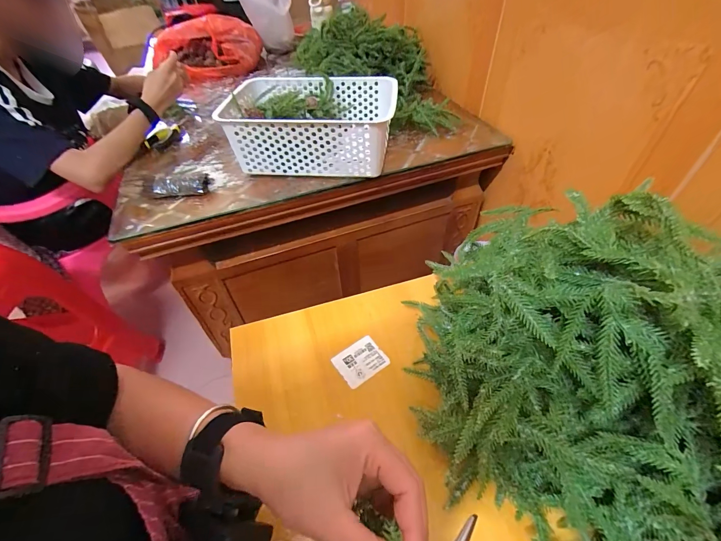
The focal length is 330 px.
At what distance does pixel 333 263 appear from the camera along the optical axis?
82.9 cm

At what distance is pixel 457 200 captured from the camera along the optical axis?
833 millimetres

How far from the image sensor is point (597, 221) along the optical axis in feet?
0.898

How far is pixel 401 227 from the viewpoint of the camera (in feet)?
2.702

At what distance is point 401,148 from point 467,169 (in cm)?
15.4

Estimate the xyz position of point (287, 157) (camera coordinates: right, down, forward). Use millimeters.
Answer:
(-134, -208, 616)

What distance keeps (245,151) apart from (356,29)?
0.585 m

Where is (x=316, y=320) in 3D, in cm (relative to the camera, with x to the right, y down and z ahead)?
(-6.0, 6.7, 45.1)

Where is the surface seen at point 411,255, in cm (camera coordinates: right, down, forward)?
(13.6, -3.9, 88.2)

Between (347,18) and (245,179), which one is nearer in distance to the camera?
(245,179)

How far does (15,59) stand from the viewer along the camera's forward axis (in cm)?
74.4

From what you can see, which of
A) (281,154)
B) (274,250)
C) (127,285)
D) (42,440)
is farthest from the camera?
(127,285)

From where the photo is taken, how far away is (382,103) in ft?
2.340

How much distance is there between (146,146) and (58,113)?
10.01 inches

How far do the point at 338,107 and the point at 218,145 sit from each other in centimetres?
28.9

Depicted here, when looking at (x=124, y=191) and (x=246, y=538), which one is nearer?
(x=246, y=538)

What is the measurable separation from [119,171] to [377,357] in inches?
26.77

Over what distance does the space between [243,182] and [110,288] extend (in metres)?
1.033

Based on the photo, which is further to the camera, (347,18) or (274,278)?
(347,18)

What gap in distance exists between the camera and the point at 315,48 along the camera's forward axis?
3.147 ft

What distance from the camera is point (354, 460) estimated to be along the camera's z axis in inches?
7.58

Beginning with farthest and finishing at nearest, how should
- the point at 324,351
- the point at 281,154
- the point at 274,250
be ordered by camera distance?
the point at 274,250
the point at 281,154
the point at 324,351

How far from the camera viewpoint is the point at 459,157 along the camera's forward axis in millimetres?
692
